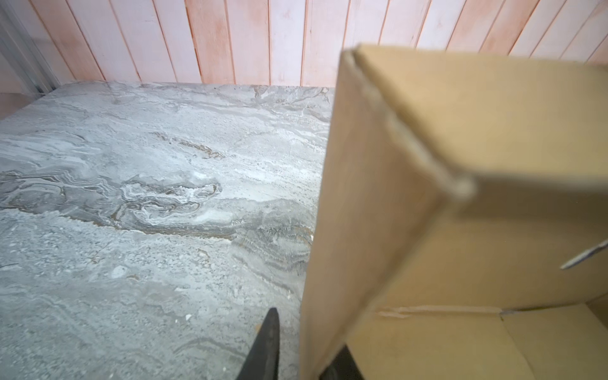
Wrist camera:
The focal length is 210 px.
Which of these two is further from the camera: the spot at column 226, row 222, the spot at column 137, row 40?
the spot at column 137, row 40
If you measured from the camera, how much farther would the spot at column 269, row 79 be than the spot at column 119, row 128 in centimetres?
13.5 cm
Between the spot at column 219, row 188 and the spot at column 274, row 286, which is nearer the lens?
the spot at column 274, row 286
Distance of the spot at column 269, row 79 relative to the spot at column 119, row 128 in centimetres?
27.4 cm
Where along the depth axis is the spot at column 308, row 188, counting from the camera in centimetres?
24.3 cm
